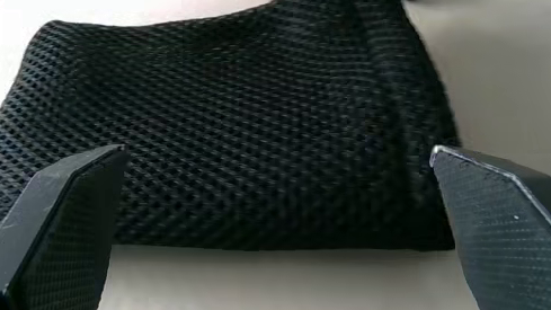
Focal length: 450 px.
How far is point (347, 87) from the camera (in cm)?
14.4
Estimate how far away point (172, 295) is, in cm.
12.0
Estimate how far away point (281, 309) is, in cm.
11.3
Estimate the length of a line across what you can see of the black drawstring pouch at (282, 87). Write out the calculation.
Real span ≈ 15.4 cm
Edges: (13, 84), (443, 89)
Span in the image = √((443 - 13)² + (89 - 84)²) = 430 px
